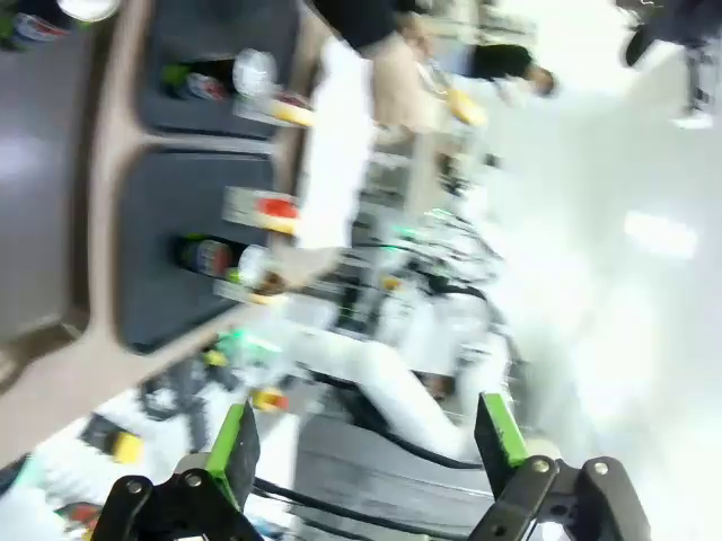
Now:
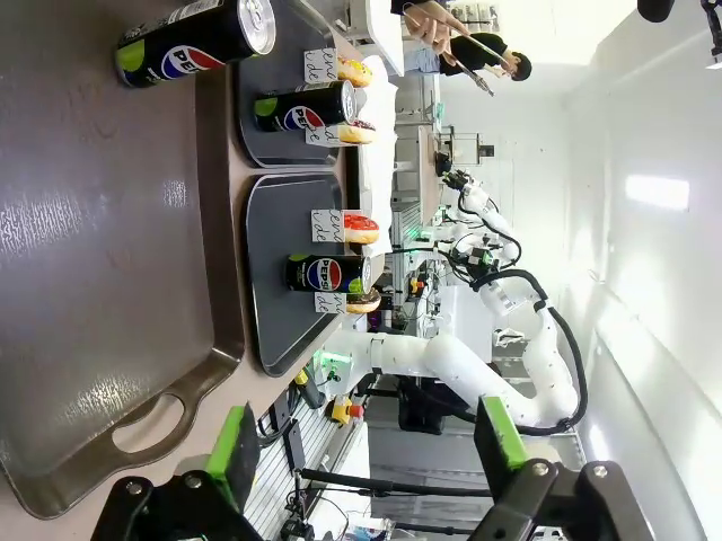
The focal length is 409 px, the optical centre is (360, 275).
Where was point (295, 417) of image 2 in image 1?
[203, 397]
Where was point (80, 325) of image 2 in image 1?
out of view
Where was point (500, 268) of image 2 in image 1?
[457, 284]
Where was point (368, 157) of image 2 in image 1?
[315, 140]
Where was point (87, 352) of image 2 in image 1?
out of view
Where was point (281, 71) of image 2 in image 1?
[209, 37]
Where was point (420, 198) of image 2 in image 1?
[407, 196]
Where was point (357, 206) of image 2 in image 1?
[293, 191]
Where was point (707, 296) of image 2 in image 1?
[687, 355]
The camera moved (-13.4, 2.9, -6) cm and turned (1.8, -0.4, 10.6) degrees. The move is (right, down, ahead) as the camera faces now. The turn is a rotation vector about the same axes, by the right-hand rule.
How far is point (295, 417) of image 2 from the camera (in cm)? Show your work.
Match in image 1: (203, 397)
Lens distortion: too large to triangulate
Depth ~ 95.2 cm
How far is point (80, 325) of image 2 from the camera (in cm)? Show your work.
Match in image 1: out of view, so can't triangulate
Depth ~ 24.1 cm
